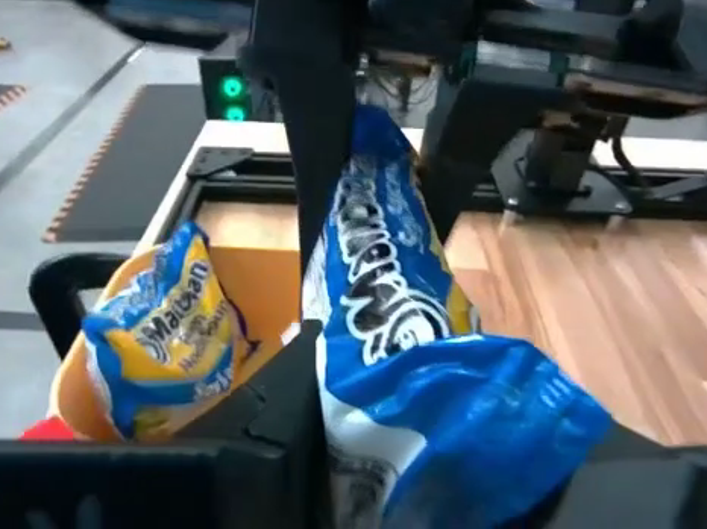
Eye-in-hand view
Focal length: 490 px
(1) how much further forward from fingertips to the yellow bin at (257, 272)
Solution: It's 231mm.
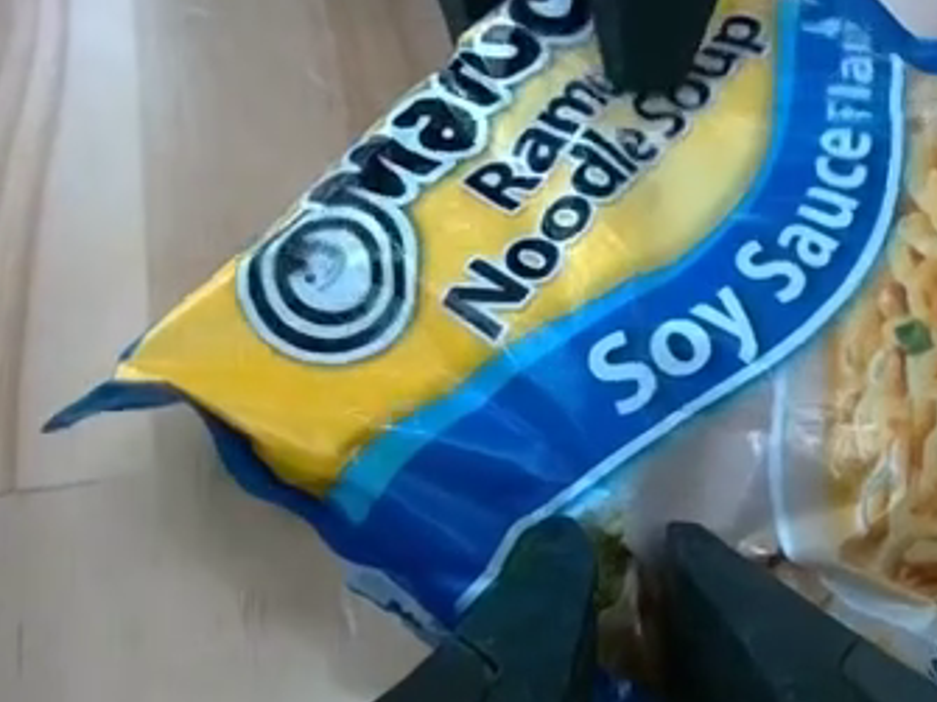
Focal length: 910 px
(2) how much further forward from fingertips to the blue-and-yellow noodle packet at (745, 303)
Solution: It's 8mm.
